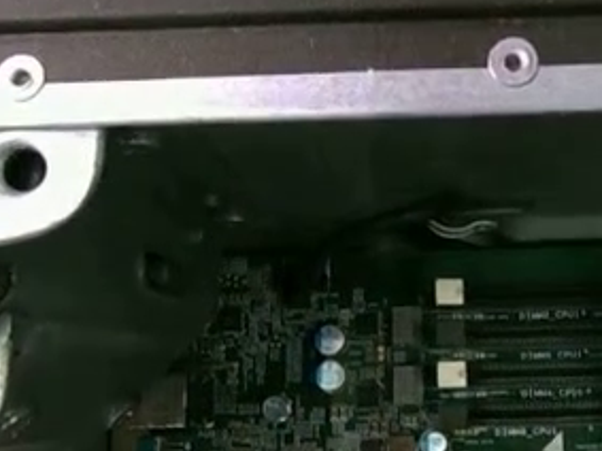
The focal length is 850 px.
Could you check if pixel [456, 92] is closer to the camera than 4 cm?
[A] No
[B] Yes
A
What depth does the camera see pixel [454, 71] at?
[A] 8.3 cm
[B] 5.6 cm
A
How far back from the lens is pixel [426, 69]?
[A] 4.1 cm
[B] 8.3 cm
B
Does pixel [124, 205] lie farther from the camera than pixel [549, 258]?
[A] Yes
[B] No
B
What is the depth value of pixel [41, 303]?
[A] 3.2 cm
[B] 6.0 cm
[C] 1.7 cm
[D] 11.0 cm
D
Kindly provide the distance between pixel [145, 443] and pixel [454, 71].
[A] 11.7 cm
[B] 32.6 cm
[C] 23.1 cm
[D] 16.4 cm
D
